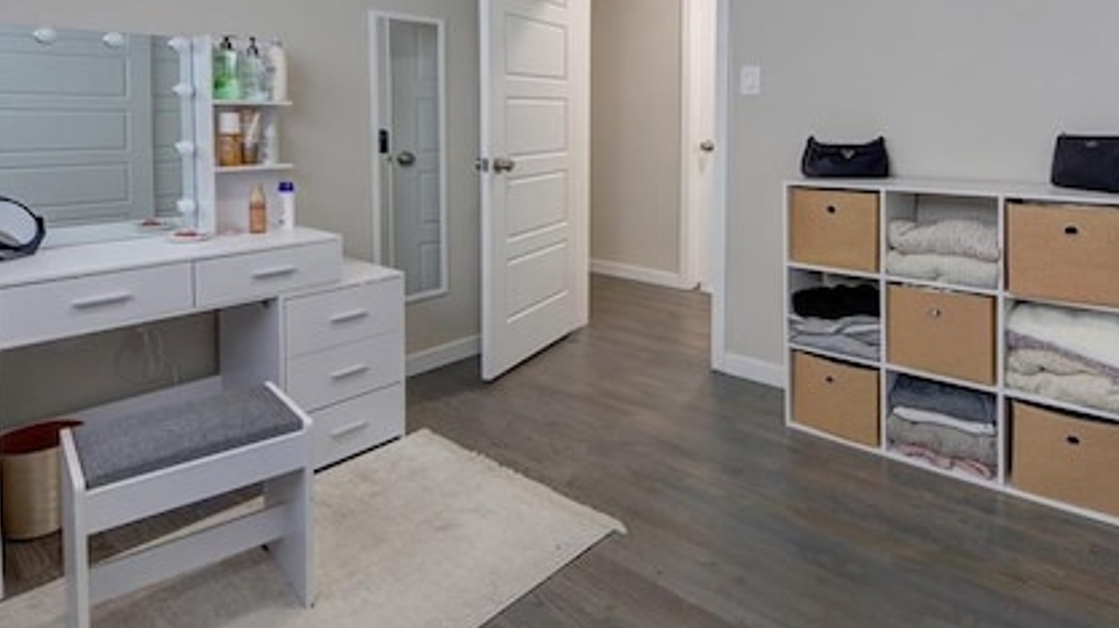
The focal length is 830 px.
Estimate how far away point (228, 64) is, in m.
2.805
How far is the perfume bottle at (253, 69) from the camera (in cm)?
288.0
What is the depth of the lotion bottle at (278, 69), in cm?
293.0
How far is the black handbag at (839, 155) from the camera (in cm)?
298.4
